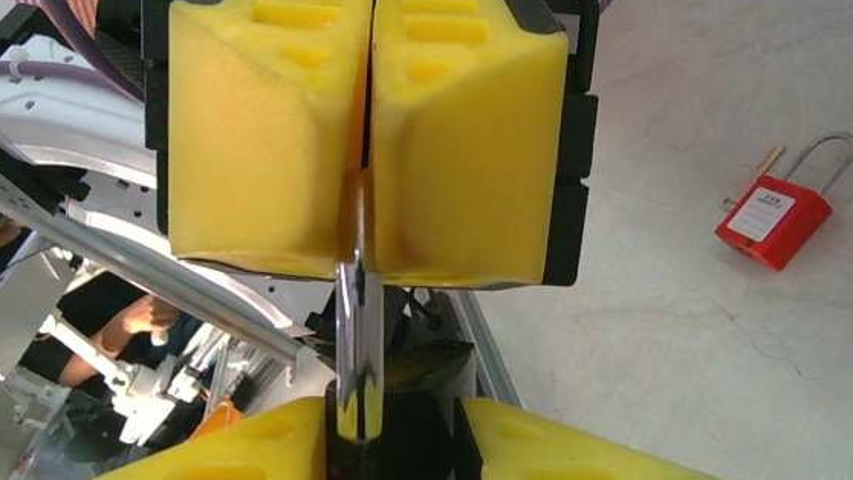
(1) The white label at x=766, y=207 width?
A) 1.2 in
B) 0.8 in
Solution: A
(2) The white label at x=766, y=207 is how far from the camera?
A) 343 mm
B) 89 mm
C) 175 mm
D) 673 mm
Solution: A
